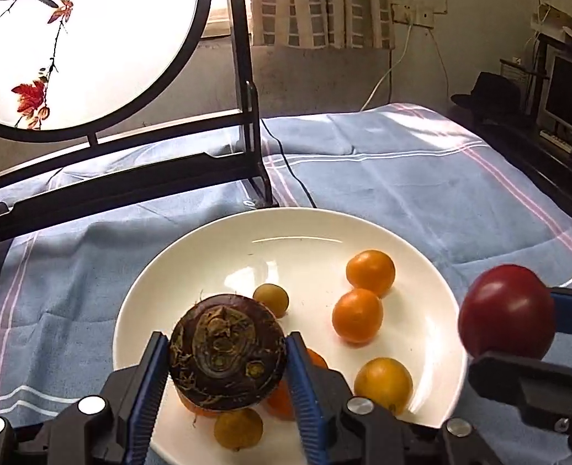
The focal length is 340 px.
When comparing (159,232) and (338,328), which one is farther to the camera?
(159,232)

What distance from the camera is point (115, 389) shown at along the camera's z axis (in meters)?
0.08

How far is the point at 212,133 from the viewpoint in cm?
53.5

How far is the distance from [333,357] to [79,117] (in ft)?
1.05

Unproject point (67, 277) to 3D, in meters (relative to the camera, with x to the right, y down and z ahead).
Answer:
(-0.212, 0.042, 0.281)

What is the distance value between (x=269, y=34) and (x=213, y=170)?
0.63 m

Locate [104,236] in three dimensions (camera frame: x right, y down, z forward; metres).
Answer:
(-0.198, 0.002, 0.335)

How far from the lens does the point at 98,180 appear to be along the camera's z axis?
0.33 m

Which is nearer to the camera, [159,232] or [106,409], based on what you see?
[106,409]

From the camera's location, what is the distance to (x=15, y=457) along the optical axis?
46 millimetres

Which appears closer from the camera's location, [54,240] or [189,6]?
[189,6]

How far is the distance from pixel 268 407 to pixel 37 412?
168 millimetres

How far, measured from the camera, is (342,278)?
0.29 m

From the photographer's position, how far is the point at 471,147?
20.53 inches

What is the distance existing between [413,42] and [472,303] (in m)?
1.23

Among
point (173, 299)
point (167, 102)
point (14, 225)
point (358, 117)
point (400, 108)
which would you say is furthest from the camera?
point (167, 102)

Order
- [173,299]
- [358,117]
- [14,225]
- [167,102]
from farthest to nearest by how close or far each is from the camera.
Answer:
[167,102], [358,117], [14,225], [173,299]

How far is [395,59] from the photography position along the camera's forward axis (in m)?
1.03

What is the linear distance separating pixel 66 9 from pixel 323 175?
363 millimetres

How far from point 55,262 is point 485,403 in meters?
0.42

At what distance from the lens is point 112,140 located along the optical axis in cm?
30.9

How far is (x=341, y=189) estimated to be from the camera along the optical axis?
421 millimetres

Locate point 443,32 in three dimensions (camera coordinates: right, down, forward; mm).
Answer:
(633, -757, 1032)
